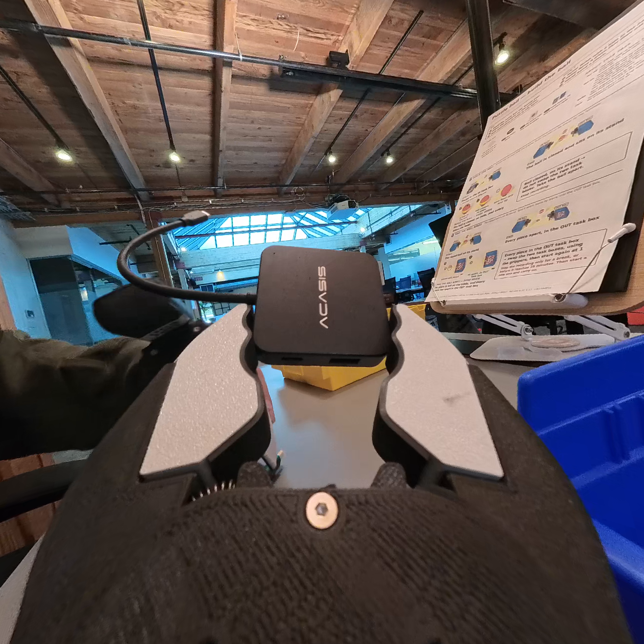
- How far away does the printed sheet at (543,216) sit from the point where this was shot? Use centimeters.
- 37.9 centimeters
- Report the depth value at the black switch at (320,303). Use centimeters.
- 12.4 centimeters
- Need to know the nearer one: point (232,112) or the yellow box at (331,378).
- The yellow box at (331,378)
- Give the depth of point (585,283) relative to the camera. Use centimeters.
- 29.9 centimeters
- Point (436,13) farther than point (530,153) by? Use centimeters.
- 227.6 centimeters
